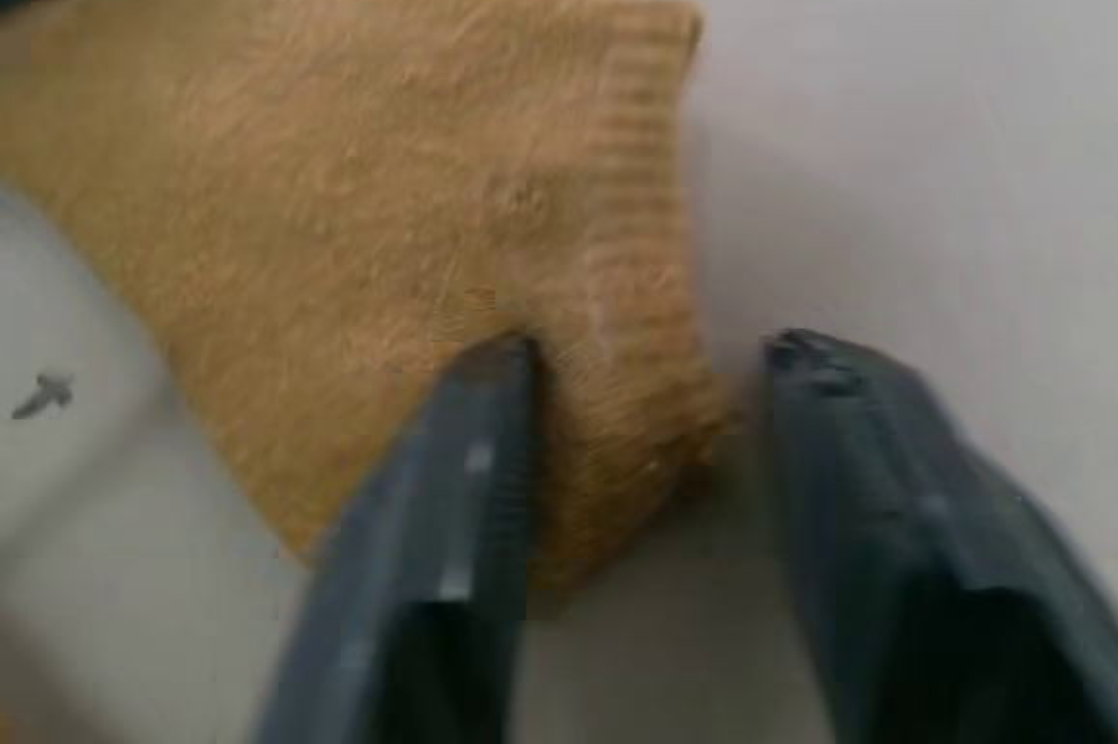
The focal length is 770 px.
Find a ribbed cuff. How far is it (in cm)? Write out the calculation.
Location: (656, 203)
Endpoints: (623, 547), (694, 8)
Size in pixels = √((694 - 623)² + (547 - 8)²) = 544 px
Actual size ≈ 7.2 cm
Distance = focal length · actual size / size in pixels = 770 · 7.2 / 544 = 10.2 cm
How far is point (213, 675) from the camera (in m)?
0.090
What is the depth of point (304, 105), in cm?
11.9
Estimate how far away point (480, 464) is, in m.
0.069
